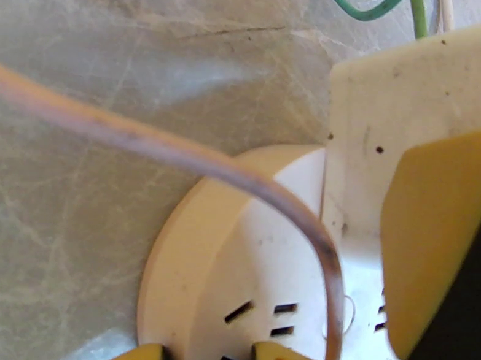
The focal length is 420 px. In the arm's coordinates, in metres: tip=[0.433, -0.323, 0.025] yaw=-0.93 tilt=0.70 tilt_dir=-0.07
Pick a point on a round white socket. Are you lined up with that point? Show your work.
Round white socket: pixel (233, 278)
Where the gripper would land if lowered vertically: (174, 339)
Error right in the image ≈ 0.009 m
Error up in the image ≈ 0.017 m
Image right, in the arm's axes = (cos(yaw), sin(yaw)) = (cos(-0.93), sin(-0.93)) = (0.598, -0.802)
Image up, in the arm's axes = (-sin(yaw), cos(yaw)) = (0.802, 0.598)
Move = error right * image right + error up * image up = 0.009 * (0.598, -0.802) + 0.017 * (0.802, 0.598) = (0.019, 0.003) m
Target = tip + move = (0.433, -0.323) + (0.019, 0.003) = (0.452, -0.320) m
Distance to move = sqrt(0.019^2 + 0.003^2) = 0.019 m
Lined up (within 0.02 m)? 0.019 < 0.02, so yes
